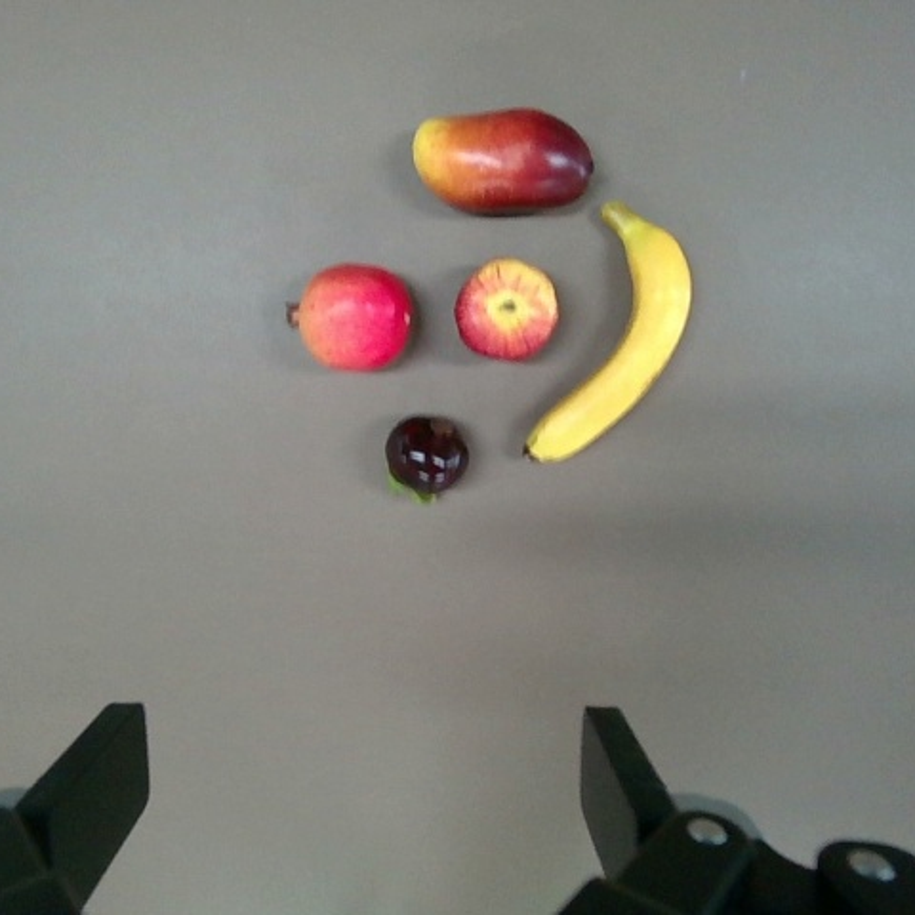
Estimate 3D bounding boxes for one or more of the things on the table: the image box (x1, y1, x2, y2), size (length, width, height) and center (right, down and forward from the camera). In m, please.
- yellow banana: [524, 202, 692, 463]; [0.187, 0.076, 0.039]; [0.113, -0.081, 0.542] m

